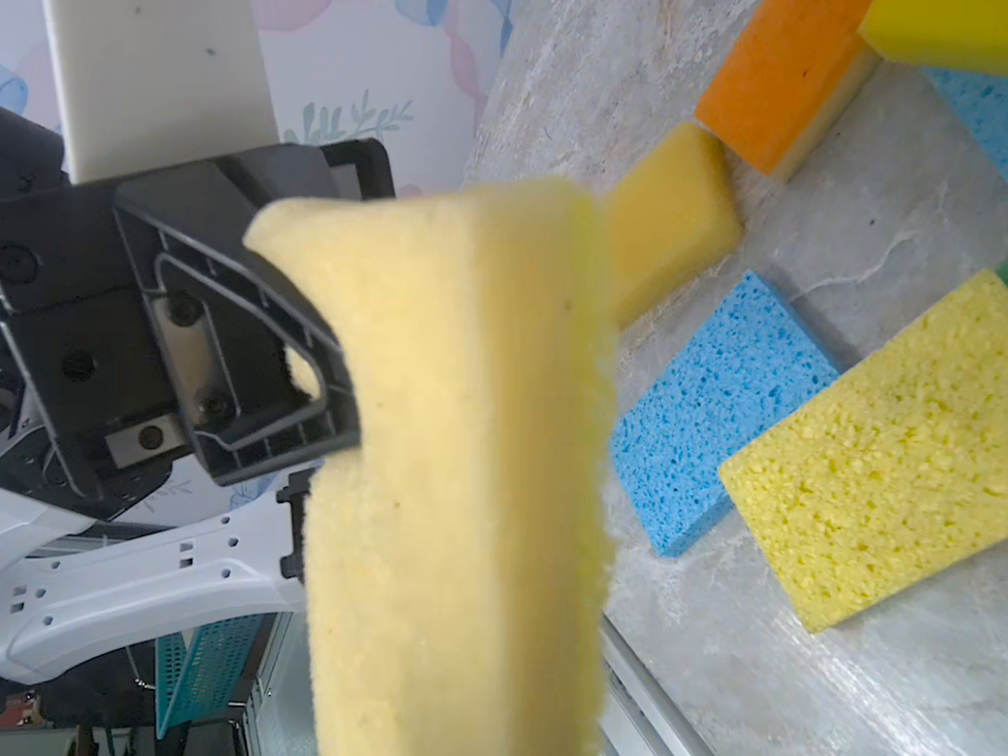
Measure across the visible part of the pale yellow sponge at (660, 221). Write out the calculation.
Real span ~ 7.1 cm
Edges: (627, 175), (698, 274)
Apparent span = sqrt((698 - 627)**2 + (274 - 175)**2) = 122 px
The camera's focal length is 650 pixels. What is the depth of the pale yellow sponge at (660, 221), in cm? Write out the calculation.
Depth = focal length * real span / apparent span = 650 * 7.1 / 122 = 37.8 cm
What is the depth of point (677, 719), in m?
0.336
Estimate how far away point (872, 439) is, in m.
0.251
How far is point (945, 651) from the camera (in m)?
0.242
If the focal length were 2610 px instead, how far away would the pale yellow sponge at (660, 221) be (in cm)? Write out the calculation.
Depth = focal length * real span / apparent span = 2610 * 7.1 / 122 = 151.9 cm
